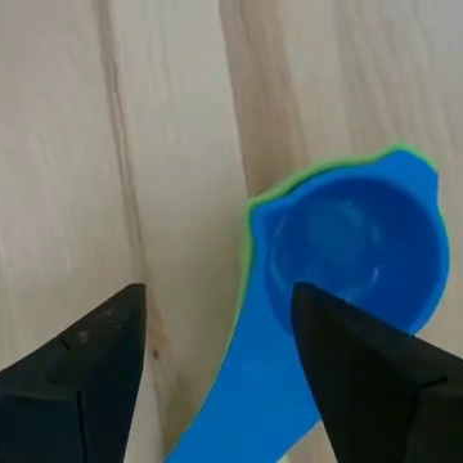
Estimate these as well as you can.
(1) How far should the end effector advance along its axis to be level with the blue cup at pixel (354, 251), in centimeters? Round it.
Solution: ~4 centimeters.
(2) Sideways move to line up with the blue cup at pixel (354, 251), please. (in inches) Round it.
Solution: 2 inches right.
